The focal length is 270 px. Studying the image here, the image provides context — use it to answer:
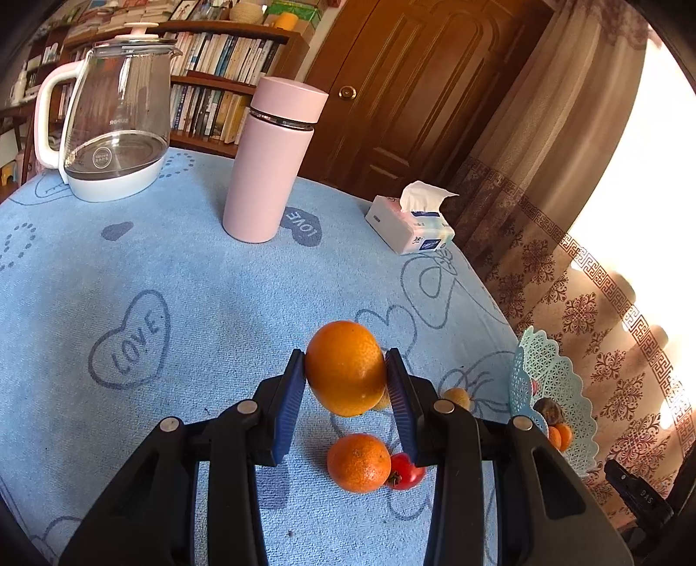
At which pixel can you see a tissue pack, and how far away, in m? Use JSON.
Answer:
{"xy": [413, 227], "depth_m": 0.356}

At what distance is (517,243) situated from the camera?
812 mm

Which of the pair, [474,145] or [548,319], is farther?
[474,145]

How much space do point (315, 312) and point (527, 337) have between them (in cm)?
27.5

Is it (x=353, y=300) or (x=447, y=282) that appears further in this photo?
(x=447, y=282)

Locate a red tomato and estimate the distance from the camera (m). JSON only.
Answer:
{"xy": [407, 475], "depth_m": 0.134}

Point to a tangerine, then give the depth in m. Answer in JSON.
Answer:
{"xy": [359, 463], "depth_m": 0.124}

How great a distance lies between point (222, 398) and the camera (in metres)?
0.15

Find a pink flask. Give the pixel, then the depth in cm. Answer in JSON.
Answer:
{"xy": [272, 161], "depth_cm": 20.7}

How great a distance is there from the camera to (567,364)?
0.29 metres

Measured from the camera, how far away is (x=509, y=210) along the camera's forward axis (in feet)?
2.54

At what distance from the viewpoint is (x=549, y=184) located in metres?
0.68

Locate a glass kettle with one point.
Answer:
(113, 131)

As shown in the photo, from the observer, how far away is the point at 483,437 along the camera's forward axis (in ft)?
0.21

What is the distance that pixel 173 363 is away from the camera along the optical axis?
14.4 cm

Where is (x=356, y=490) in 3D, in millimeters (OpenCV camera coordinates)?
(7, 116, 120)

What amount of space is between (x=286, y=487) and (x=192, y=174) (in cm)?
36.7

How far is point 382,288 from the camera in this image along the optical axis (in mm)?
296

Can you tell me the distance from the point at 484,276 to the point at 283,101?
0.97 metres

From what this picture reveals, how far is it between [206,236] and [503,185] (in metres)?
0.93

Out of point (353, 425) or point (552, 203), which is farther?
point (552, 203)

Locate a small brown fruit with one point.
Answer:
(457,396)

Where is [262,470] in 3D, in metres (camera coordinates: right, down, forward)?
(-0.049, 0.108, 0.125)
